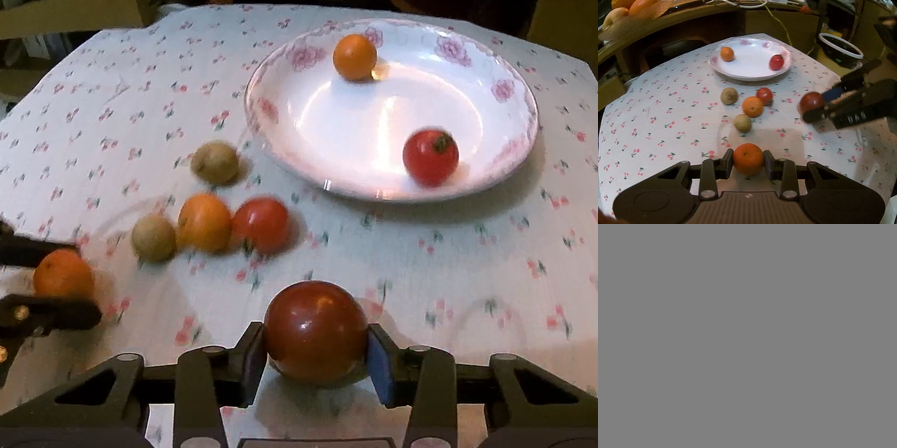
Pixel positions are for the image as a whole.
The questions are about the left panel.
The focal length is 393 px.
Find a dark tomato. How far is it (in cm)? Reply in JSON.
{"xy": [314, 329], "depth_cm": 12.1}
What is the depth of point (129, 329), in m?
0.18
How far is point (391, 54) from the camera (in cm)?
27.7
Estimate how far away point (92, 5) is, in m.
0.37
